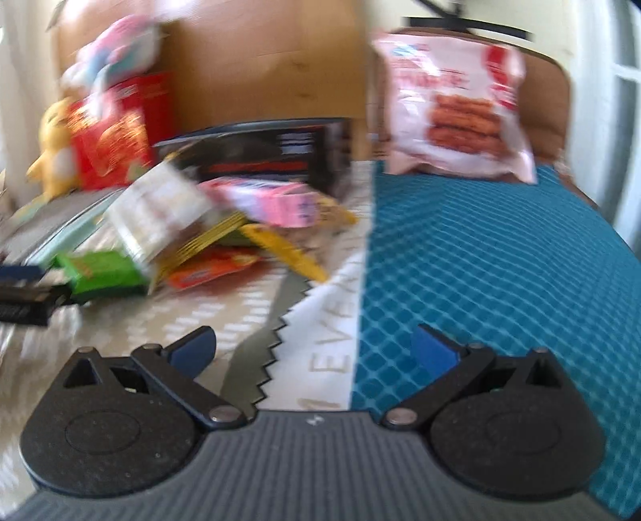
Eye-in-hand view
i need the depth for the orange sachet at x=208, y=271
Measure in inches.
That's 7.5 inches.
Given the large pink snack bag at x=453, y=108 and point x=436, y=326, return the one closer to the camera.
Pretty sure it's point x=436, y=326.
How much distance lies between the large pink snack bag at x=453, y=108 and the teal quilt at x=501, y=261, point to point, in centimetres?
Straight line: 22.8 centimetres.
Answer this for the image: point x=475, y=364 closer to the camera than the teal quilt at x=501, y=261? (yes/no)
yes
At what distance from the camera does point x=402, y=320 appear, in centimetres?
I'd estimate 16.2 centimetres.
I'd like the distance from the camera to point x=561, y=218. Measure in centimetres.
The camera is 23.9 centimetres from point x=561, y=218.
